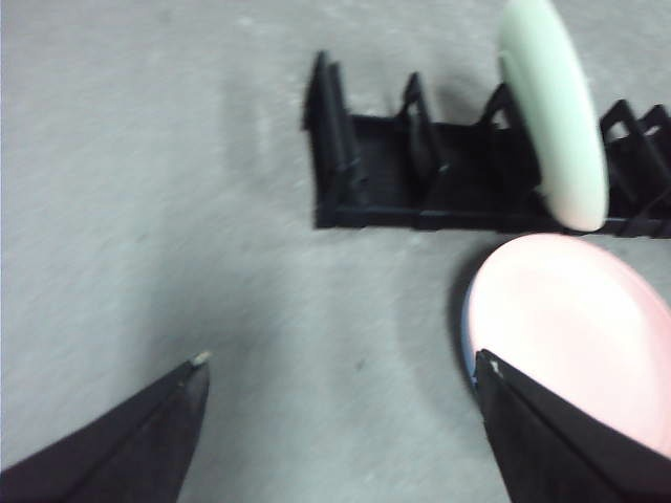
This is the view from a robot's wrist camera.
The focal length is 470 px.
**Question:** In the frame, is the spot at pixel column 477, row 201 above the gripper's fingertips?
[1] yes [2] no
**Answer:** 1

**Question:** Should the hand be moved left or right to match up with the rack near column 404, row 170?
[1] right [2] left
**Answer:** 1

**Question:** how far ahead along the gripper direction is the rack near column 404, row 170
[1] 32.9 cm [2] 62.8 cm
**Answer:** 1

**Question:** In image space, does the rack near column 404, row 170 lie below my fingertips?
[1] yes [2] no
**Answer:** 2

